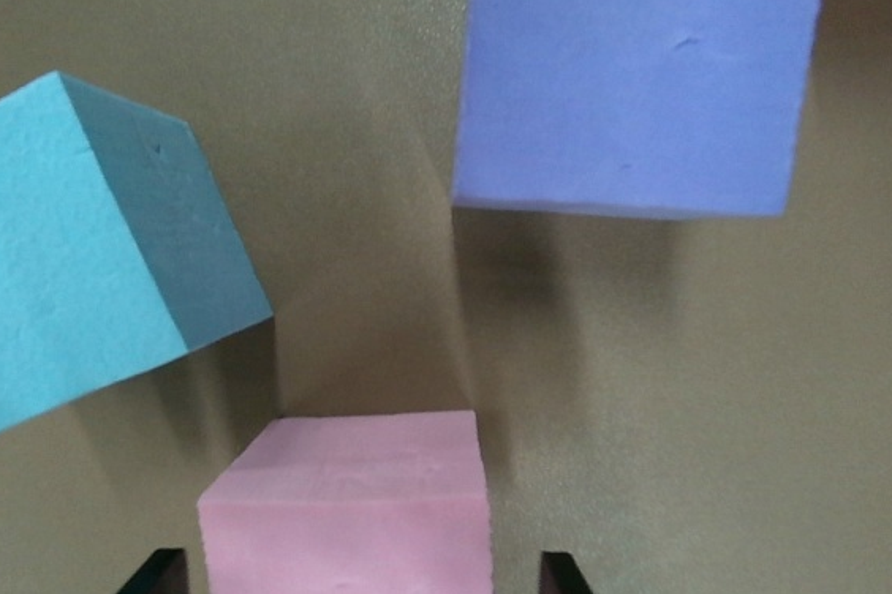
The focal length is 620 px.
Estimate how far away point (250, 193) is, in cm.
17.5
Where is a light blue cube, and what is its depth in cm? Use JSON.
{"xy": [68, 255], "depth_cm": 12.0}
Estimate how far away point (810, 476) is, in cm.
17.8
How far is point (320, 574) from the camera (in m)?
0.131
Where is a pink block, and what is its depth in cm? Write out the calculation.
Position in the image: (345, 523)
Edges: (209, 581), (490, 569)
Apparent size = √((490 − 209)² + (581 − 569)²) = 281 px
Real size ≈ 6.1 cm
Distance from the camera = focal length × real size ÷ apparent size = 620 × 6.1 ÷ 281 = 13.5 cm
